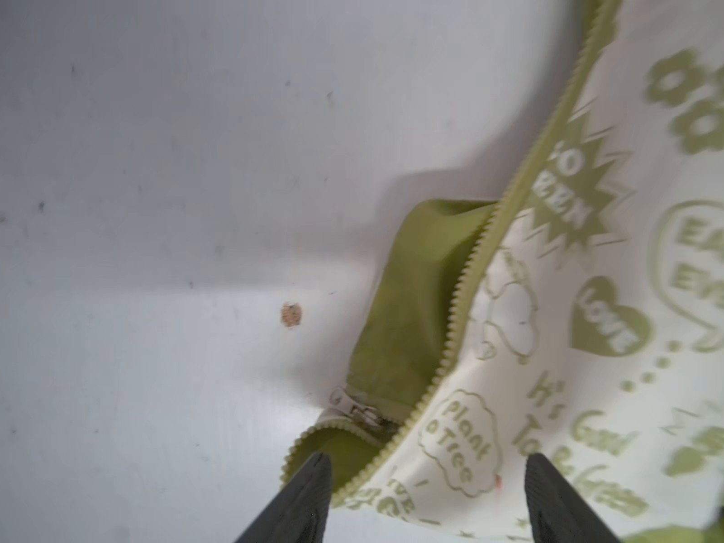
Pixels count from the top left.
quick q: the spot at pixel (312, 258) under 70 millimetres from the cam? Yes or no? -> No
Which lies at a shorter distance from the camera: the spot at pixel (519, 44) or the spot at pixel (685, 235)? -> The spot at pixel (685, 235)
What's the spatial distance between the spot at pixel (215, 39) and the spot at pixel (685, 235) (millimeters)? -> 189 millimetres
